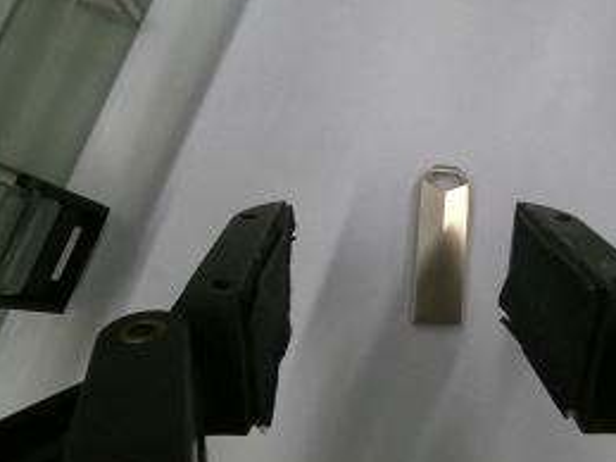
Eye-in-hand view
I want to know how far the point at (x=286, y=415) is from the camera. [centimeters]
Around 12.4 cm.
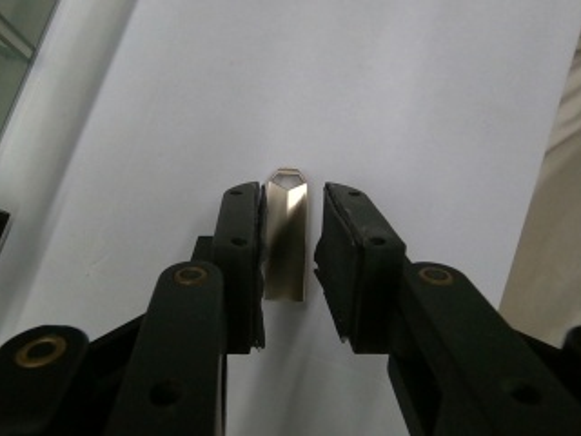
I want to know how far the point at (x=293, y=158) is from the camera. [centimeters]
Around 12.1 cm.
